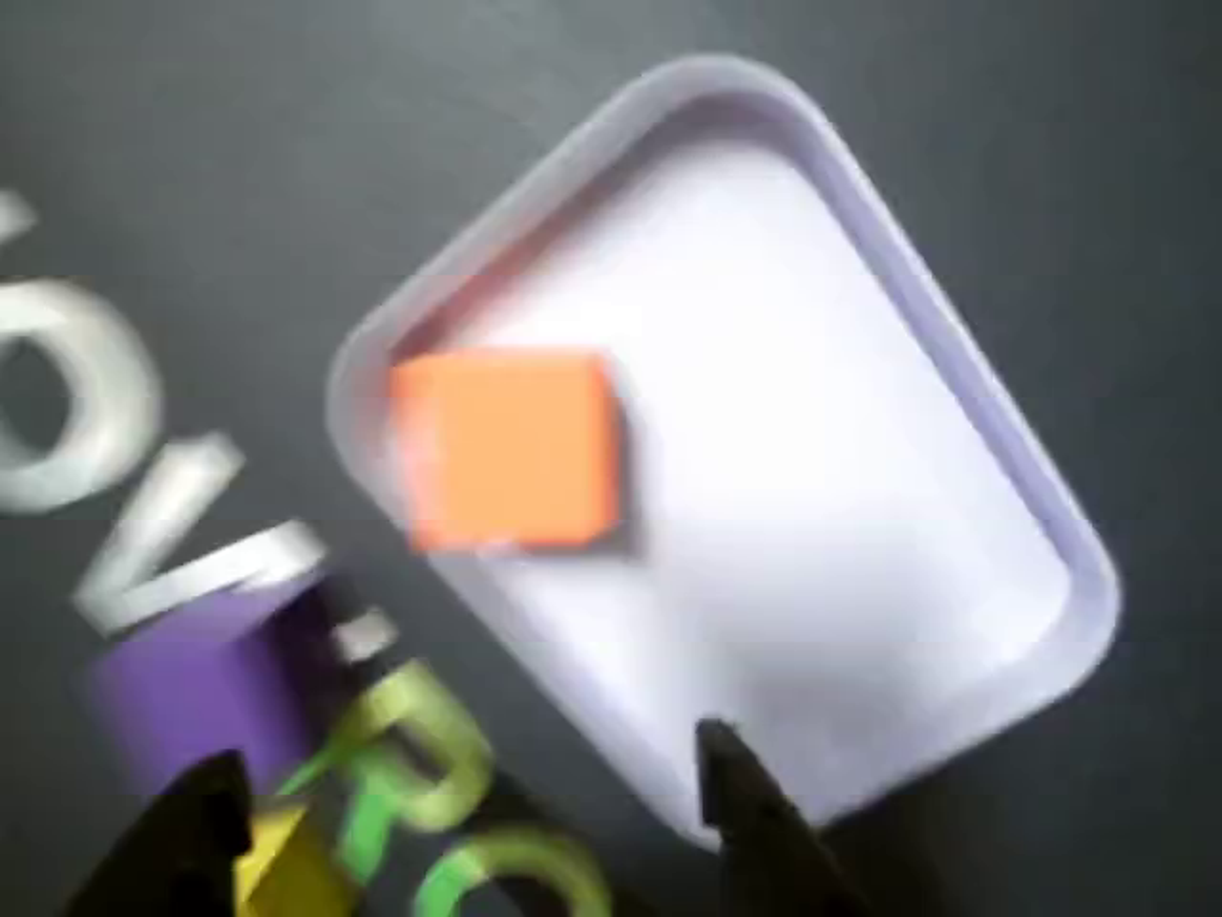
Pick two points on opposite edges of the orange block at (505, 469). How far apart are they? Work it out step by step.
Actual span ≈ 2.6 cm
Opposite edges: (505, 348), (505, 547)
Span in pixels = 547 - 348 = 199 px
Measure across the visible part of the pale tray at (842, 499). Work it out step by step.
Actual span ≈ 8.8 cm
Opposite edges: (529, 671), (948, 300)
Span in pixels = √((948 - 529)² + (671 - 300)²) = 560 px
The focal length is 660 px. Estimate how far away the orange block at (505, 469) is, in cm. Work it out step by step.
Depth = focal length · actual span / span in pixels = 660 · 2.6 / 199 = 8.6 cm
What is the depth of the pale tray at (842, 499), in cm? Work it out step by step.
Depth = focal length · actual span / span in pixels = 660 · 8.8 / 560 = 10.4 cm
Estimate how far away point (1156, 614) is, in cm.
11.2
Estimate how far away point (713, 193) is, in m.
0.096
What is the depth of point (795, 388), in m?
0.104
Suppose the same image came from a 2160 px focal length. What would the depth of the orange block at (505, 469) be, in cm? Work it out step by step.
Depth = focal length · actual span / span in pixels = 2160 · 2.6 / 199 = 28.2 cm
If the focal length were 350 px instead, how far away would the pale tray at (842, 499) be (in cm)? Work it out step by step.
Depth = focal length · actual span / span in pixels = 350 · 8.8 / 560 = 5.5 cm
